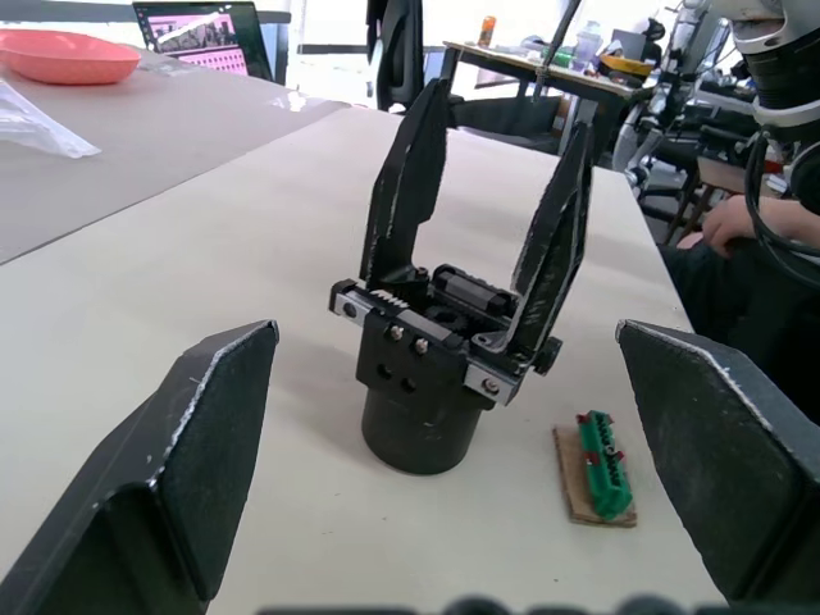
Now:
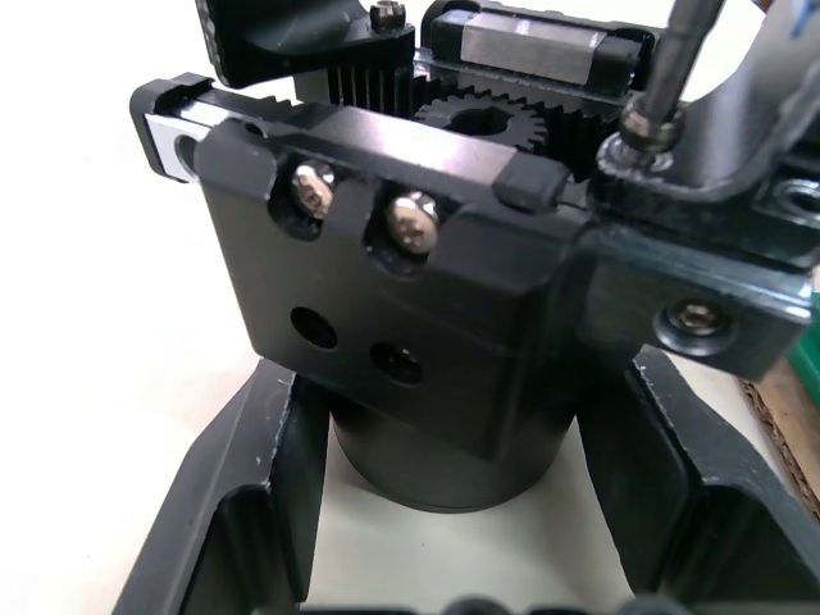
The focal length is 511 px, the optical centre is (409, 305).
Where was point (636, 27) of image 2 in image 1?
[507, 293]
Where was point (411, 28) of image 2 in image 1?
[429, 277]
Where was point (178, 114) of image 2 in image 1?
[347, 295]
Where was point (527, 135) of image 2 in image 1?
[460, 325]
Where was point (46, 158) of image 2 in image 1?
[216, 273]
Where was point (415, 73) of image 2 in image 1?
[428, 293]
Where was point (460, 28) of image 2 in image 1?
[446, 281]
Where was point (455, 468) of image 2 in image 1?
[419, 439]
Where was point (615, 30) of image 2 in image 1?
[500, 293]
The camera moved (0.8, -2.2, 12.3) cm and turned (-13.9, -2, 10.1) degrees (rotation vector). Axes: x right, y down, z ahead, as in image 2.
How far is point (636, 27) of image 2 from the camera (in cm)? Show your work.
Same point in image 1: (507, 293)
Lens distortion: small
Corrected for the turn = (507, 293) rotated by (13.9, 2, -10.1) degrees = (515, 146)
Shift in x = 515 - 636 = -121 px
Pixels from centre = 515 - 409 = 106 px
Depth = (focal length × move right - pixels from centre × move ahead) / shift = (511 × 0.8 - 106 × 12.3) / (-121) = (408.8 - 1303.8) / (-121) = -895 / (-121) = 7.4 cm
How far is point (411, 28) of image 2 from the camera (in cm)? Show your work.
Same point in image 1: (429, 277)
Lens distortion: small
Corrected for the turn = (429, 277) rotated by (13.9, 2, -10.1) degrees = (431, 144)
Shift in y = 144 - 28 = 116 px
Pixels from centre = 144 - 305 = -161 px
Depth = (focal length × move down - pixels from centre × move ahead) / shift = (511 × (-2.2) - (-161) × 12.3) / 116 = (-1124.2 - (-1980.3)) / 116 = 856.1 / 116 = 7.4 cm
